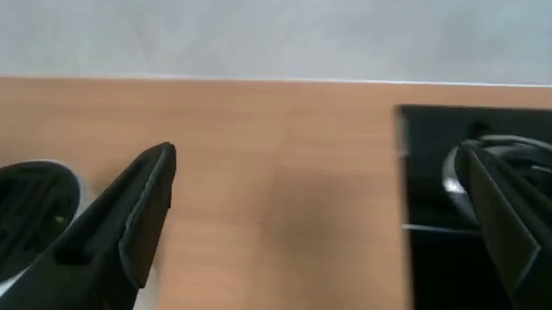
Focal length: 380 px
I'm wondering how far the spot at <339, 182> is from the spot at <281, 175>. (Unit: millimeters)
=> About 91 mm.
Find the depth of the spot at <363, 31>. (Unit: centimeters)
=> About 63.8 cm.
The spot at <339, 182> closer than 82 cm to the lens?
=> Yes.
